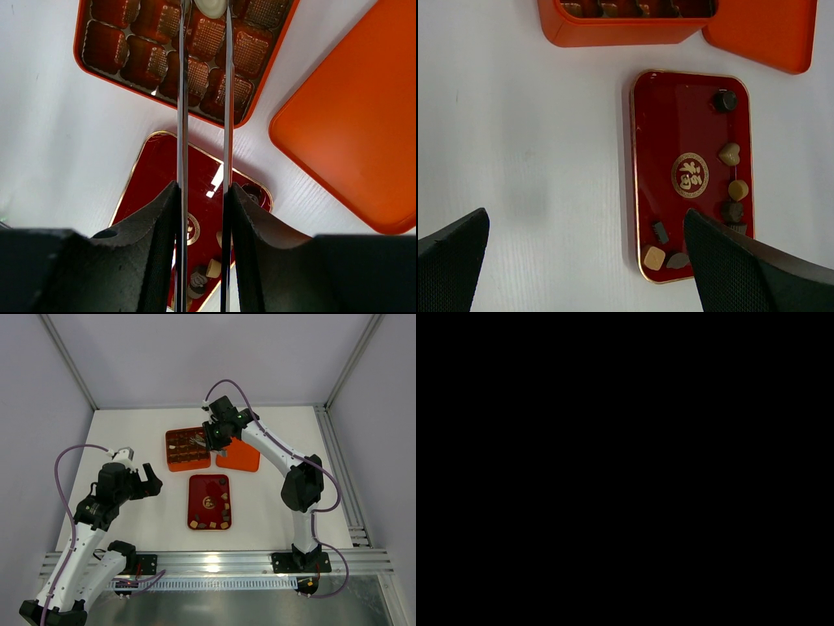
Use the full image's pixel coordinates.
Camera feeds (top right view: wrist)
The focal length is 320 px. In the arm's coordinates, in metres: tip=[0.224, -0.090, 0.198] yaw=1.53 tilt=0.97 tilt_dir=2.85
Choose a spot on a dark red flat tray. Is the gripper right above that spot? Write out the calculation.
Dark red flat tray: at (673, 129)
Spot straight below the gripper: (525, 206)
Gap right in the image ≈ 0.173 m
Gap up in the image ≈ 0.090 m
Image right, in the arm's axes = (cos(yaw), sin(yaw)) = (cos(1.53), sin(1.53)) = (0.041, 0.999)
Image up, in the arm's axes = (-sin(yaw), cos(yaw)) = (-0.999, 0.041)
Move = gap right × image right + gap up × image up = 0.173 × (0.041, 0.999) + 0.090 × (-0.999, 0.041) = (-0.083, 0.177) m
Goal = tip + move = (0.224, -0.090) + (-0.083, 0.177) = (0.141, 0.087) m
Length of the move = √((-0.083)² + 0.177²) = 0.195 m
Lined up (within 0.02 m)? 0.195 ≥ 0.02, so no
